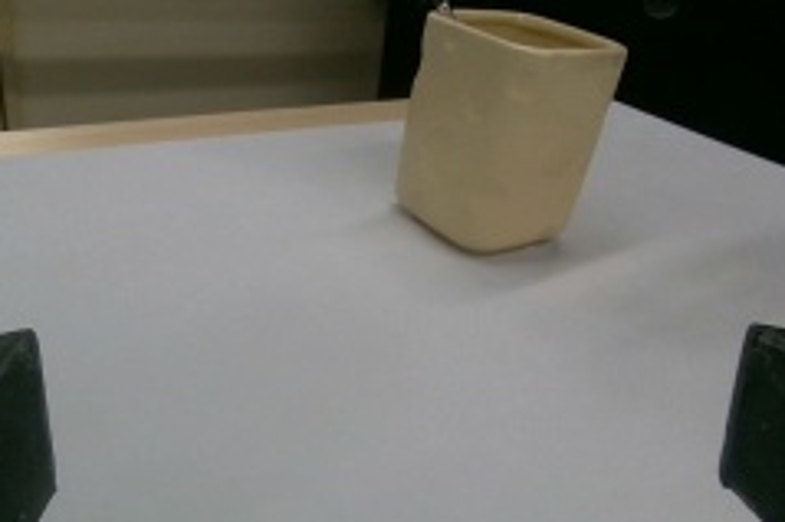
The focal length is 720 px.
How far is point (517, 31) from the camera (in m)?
0.399
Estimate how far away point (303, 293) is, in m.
0.328
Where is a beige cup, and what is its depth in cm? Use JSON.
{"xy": [517, 83], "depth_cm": 32.8}
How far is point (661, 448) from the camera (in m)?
0.267
